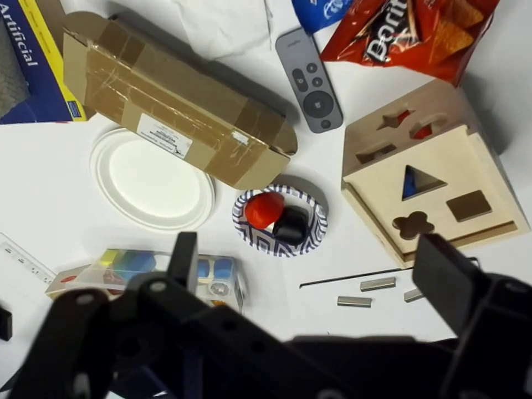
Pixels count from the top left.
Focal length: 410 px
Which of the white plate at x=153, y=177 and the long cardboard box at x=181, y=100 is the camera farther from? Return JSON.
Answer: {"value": "white plate"}
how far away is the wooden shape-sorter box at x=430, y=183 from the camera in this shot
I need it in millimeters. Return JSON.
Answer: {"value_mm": 438}
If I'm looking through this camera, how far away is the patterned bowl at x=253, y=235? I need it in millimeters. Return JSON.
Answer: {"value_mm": 684}
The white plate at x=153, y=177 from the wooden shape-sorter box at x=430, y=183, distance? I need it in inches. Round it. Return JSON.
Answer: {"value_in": 17}
